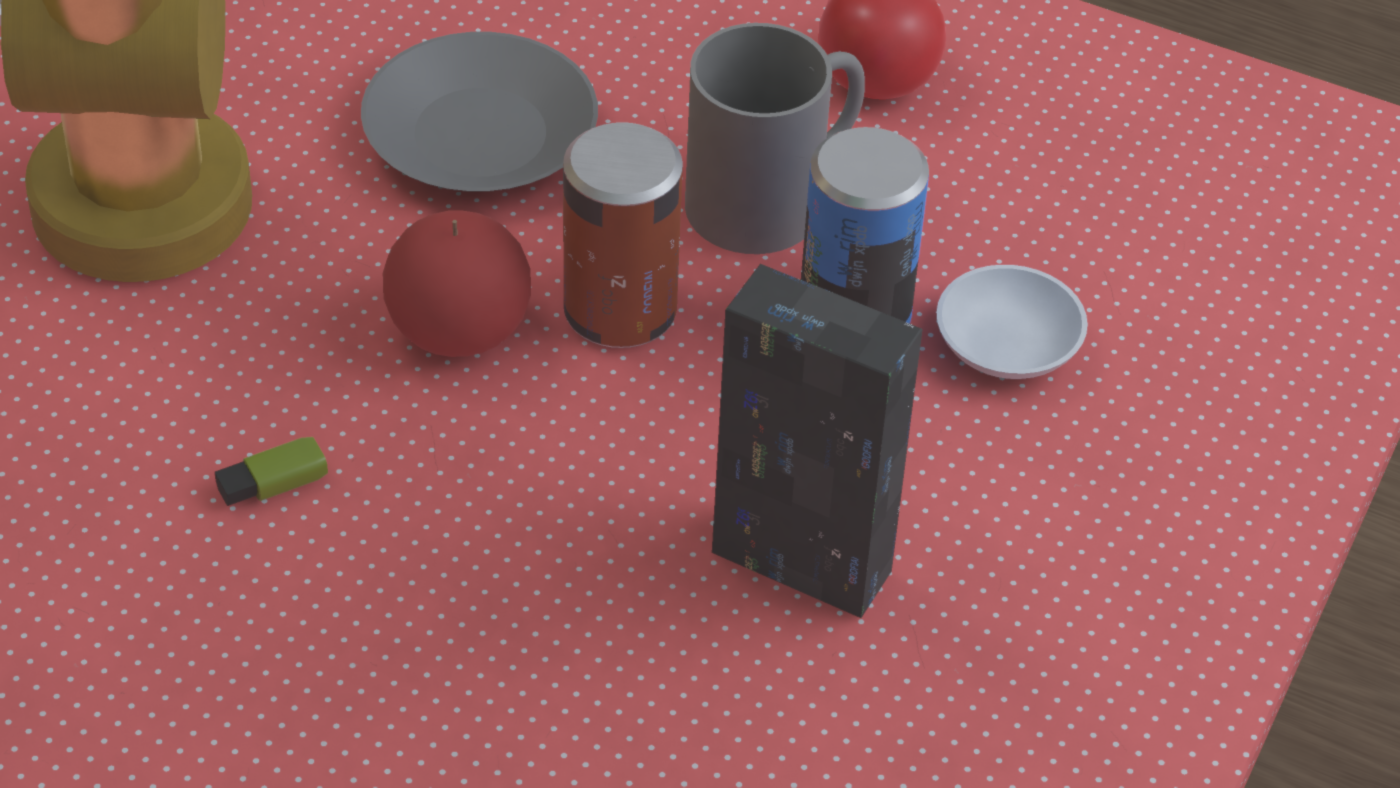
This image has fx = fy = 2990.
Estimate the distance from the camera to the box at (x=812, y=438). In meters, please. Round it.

From where the picture was taken, the box at (x=812, y=438) is about 1.5 m away.

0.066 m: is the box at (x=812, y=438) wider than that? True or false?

true

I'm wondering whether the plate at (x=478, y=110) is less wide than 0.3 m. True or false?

true

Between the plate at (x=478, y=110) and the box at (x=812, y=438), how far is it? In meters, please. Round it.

The actual distance between the box at (x=812, y=438) and the plate at (x=478, y=110) is close to 0.4 m.

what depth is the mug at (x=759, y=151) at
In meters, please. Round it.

The photo places the mug at (x=759, y=151) at a depth of 1.7 m.

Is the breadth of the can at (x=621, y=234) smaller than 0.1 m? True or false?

true

